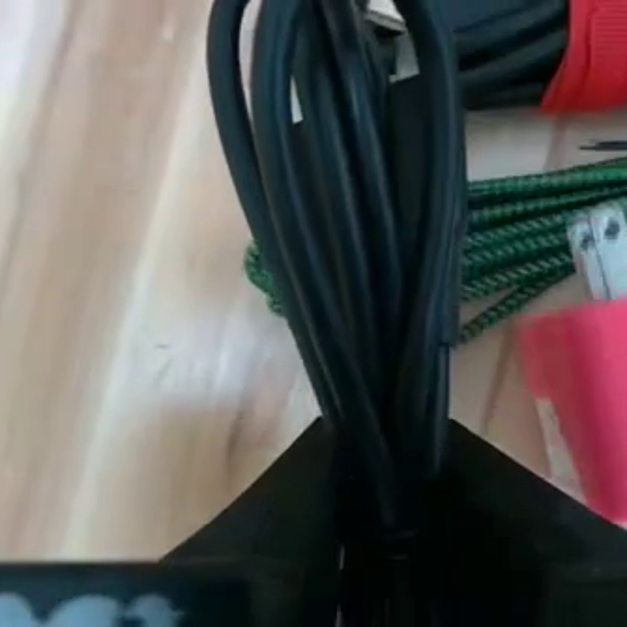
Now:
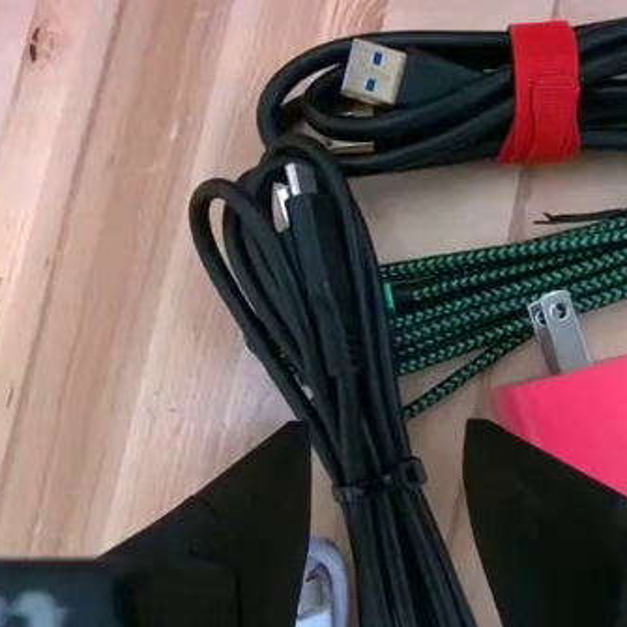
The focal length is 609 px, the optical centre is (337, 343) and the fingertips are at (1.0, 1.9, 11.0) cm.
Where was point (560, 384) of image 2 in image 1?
[609, 313]
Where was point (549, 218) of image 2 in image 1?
[596, 144]
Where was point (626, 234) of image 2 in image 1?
out of view
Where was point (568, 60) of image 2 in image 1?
out of view
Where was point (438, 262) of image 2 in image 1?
[472, 190]
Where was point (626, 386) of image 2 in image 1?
out of view
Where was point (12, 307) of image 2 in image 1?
out of view
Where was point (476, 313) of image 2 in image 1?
[510, 247]
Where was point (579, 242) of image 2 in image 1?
out of view
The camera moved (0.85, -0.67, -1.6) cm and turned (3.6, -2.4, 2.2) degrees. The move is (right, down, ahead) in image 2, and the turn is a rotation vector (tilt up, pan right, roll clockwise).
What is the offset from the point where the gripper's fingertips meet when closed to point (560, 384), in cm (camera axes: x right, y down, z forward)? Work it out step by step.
Same point in image 1: (609, 313)
Lens distortion: small
Without the rotation = (609, 313) rotated by (-3.6, 2.4, -2.2) degrees = (639, 340)
Disparity in x = 639 - 560 = 79 px
Pixels from centre = 639 - 337 = 302 px
Depth = (focal length * move right - pixels from centre * move ahead) / disparity = (609 * 0.85 - 302 * (-1.6)) / 79 = (517.65 - (-483.2)) / 79 = 1000.85 / 79 = 12.7 cm
Right of the camera = (x - centre x) * depth / focal length = (560 - 337) * 12.7 / 609 = 4.7 cm
Down from the camera = (y - centre y) * depth / focal length = (384 - 343) * 12.7 / 609 = 0.9 cm
From the fingertips = (right, down, depth) - fingertips = (4.7, 0.9, 12.7) - (1.0, 1.9, 11.0) = (3.7, -1.0, 1.7) cm
If I closed now, would that point be between the fingertips? no
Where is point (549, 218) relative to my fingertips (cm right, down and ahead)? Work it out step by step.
Same point in image 1: (596, 144)
Lens distortion: small
Without the rotation = (596, 144) rotated by (-3.6, 2.4, -2.2) degrees = (614, 172)
Disparity in x = 614 - 549 = 65 px
Pixels from centre = 614 - 337 = 277 px
Depth = (focal length * move right - pixels from centre * move ahead) / disparity = (609 * 0.85 - 277 * (-1.6)) / 65 = (517.65 - (-443.2)) / 65 = 960.85 / 65 = 14.8 cm
Right of the camera = (x - centre x) * depth / focal length = (549 - 337) * 14.8 / 609 = 5.2 cm
Down from the camera = (y - centre y) * depth / focal length = (218 - 343) * 14.8 / 609 = -3.0 cm
From the fingertips = (right, down, depth) - fingertips = (5.2, -3.0, 14.8) - (1.0, 1.9, 11.0) = (4.2, -4.9, 3.8) cm
If I closed now, would that point be between the fingertips? no
